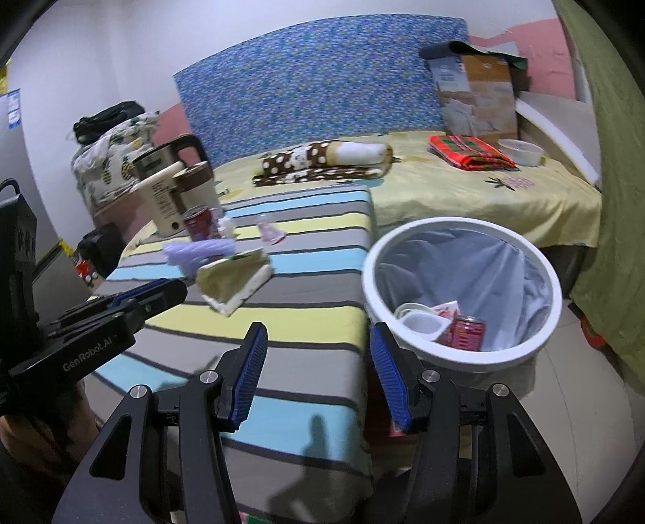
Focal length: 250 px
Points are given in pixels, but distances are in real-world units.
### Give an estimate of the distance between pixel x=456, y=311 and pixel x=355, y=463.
26.0 cm

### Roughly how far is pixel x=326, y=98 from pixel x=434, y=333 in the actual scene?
145.9 cm

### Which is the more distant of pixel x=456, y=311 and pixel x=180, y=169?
pixel x=180, y=169

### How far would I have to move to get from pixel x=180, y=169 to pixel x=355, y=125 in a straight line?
118.1 cm

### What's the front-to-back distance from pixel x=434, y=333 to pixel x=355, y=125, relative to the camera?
105.5 cm

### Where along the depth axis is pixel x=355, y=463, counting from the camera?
13.3 cm

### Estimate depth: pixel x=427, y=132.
123.0 cm

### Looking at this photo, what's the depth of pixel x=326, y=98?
122.9 cm

